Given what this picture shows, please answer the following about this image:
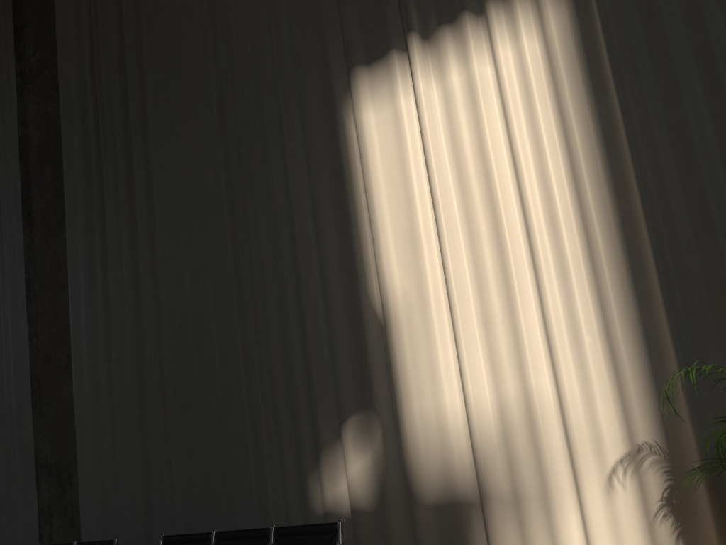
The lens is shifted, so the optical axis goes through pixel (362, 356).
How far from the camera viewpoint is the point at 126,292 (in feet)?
21.8

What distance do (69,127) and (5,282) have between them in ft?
7.21

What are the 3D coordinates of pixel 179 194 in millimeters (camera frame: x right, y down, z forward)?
(-1881, -1655, 6369)

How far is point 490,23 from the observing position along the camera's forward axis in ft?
15.1

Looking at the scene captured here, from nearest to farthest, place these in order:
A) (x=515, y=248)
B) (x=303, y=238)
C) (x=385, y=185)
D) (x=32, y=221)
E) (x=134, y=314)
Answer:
(x=515, y=248) → (x=385, y=185) → (x=303, y=238) → (x=134, y=314) → (x=32, y=221)

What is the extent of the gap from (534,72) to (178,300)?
12.7ft

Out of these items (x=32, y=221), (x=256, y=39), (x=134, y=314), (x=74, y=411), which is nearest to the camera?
(x=256, y=39)

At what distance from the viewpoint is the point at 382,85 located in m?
5.13

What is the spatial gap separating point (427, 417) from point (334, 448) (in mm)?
920

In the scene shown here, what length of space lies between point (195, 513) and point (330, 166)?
3437mm

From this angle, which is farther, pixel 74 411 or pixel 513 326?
pixel 74 411

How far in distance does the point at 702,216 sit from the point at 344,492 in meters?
3.26

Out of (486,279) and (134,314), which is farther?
(134,314)

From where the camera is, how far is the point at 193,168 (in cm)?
630

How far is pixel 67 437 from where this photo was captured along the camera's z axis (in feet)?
24.2

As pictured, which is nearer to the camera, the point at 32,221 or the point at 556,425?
the point at 556,425

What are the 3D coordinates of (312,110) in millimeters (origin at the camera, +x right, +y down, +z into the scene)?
(-446, -2165, 5477)

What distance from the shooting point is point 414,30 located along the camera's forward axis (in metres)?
4.92

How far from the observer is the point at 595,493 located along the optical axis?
401 centimetres

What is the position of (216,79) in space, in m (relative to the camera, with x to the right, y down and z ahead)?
(-1.45, -2.73, 6.15)

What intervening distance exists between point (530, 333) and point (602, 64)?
186 centimetres

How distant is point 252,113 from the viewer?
233 inches

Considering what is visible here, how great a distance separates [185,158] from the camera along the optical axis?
634 centimetres
